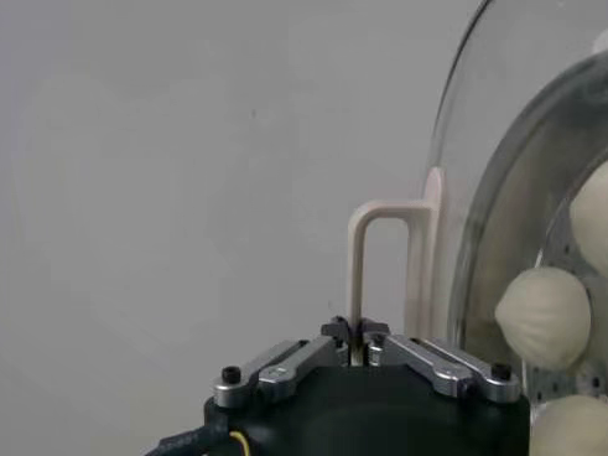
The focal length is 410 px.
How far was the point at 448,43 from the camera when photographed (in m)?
0.518

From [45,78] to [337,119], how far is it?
382mm

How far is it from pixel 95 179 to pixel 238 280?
228 mm

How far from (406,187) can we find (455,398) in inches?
15.86

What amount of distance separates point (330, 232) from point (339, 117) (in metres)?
0.148

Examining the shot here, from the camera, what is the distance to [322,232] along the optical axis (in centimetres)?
53.2

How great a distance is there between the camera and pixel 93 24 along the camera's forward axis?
54.3cm

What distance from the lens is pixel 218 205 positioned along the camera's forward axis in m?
0.538

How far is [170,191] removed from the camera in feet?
1.780

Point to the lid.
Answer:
(515, 150)

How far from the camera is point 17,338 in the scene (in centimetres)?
56.1

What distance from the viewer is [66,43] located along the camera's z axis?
1.790ft

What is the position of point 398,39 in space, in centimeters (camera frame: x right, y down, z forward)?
(12.1, -24.2, 52.0)

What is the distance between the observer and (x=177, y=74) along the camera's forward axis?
0.537 m

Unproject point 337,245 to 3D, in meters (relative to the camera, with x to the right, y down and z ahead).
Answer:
(0.044, 0.023, 0.532)
